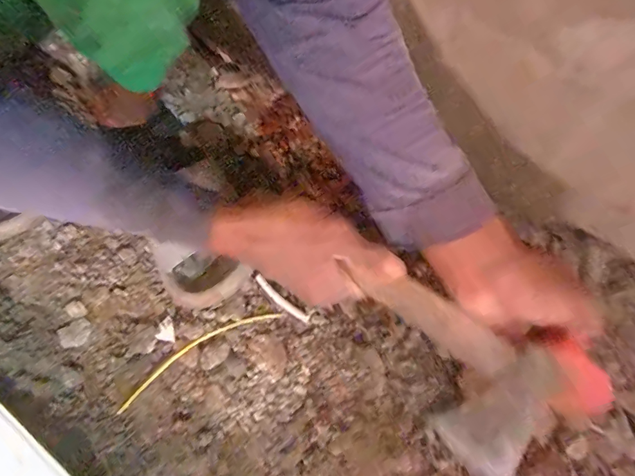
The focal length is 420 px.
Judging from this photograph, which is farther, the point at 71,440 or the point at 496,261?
the point at 71,440

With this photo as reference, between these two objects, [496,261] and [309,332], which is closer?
[496,261]

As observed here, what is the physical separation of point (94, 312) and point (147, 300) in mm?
57

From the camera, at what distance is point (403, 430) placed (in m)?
0.407

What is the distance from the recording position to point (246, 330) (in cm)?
43.6

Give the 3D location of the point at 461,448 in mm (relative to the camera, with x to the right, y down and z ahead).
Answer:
(105, 154, 311)

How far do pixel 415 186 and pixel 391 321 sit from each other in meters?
0.197

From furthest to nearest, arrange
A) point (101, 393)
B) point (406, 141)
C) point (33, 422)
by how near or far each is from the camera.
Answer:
point (101, 393)
point (33, 422)
point (406, 141)

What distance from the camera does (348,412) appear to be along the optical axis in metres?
0.414

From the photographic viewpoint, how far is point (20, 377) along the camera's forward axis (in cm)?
39.1

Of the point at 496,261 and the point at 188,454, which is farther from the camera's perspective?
the point at 188,454

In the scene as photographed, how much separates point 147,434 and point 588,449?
0.423 metres

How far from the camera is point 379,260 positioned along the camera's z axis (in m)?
0.326

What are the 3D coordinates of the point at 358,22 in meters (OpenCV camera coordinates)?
(0.027, -0.143, 0.277)

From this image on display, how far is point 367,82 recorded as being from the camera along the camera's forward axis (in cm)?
29.4

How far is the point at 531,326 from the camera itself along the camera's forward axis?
1.058 feet

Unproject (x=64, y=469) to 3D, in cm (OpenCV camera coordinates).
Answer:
(-21.7, 19.8, 34.4)

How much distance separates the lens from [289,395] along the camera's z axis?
0.421 m

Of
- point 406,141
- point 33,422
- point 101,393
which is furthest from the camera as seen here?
point 101,393

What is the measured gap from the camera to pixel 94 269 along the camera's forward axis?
1.546 ft

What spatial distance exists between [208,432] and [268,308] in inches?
5.37

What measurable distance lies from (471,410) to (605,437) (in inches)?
7.84

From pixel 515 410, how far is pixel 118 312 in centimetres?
39.1
